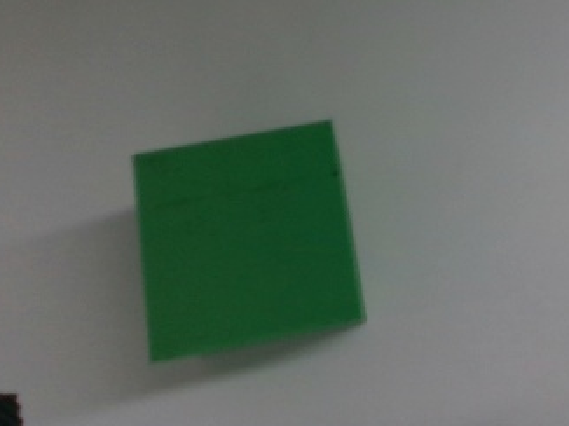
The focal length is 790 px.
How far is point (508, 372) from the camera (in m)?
0.232
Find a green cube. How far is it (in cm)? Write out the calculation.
Position in the image: (248, 238)
Endpoints: (141, 259), (349, 223)
Apparent span = sqrt((349 - 141)**2 + (259 - 223)**2) = 211 px
Actual span ~ 5.3 cm
Distance = focal length * actual span / apparent span = 790 * 5.3 / 211 = 19.8 cm
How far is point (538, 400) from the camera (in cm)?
23.1
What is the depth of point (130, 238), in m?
0.245
